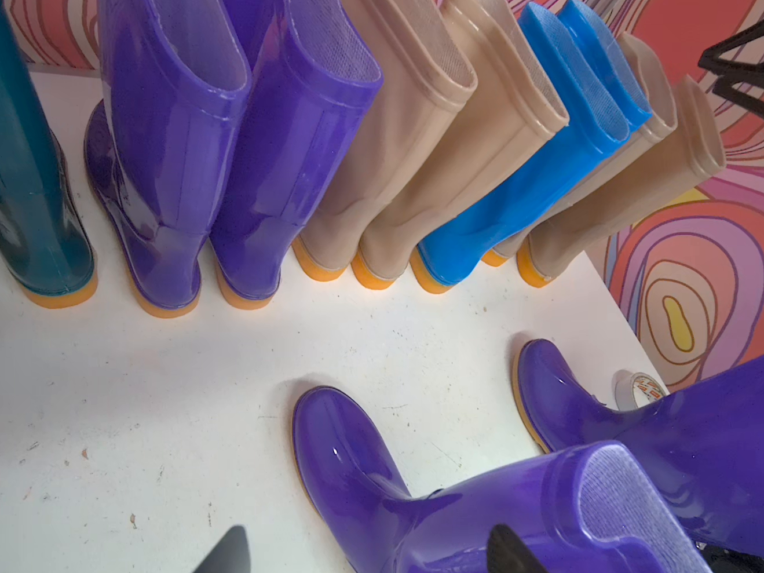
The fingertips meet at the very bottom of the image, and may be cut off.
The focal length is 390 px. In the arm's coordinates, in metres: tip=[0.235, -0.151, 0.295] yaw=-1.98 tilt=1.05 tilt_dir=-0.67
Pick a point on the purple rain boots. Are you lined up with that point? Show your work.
Purple rain boots: pixel (749, 445)
Going straight down, the gripper lands at: (226, 561)
Error right in the picture ≈ 0.381 m
Error up in the picture ≈ 0.079 m
Picture right, in the arm's axes = (cos(yaw), sin(yaw)) = (cos(-1.98), sin(-1.98)) = (-0.398, -0.917)
Picture up, in the arm's axes = (-sin(yaw), cos(yaw)) = (0.917, -0.398)
Move = error right × picture right + error up × picture up = 0.381 × (-0.398, -0.917) + 0.079 × (0.917, -0.398) = (-0.079, -0.381) m
Target = tip + move = (0.235, -0.151) + (-0.079, -0.381) = (0.156, -0.532) m
Distance to move = √((-0.079)² + (-0.381)²) = 0.389 m
Lined up (within 0.02 m)? 0.389 ≥ 0.02, so no
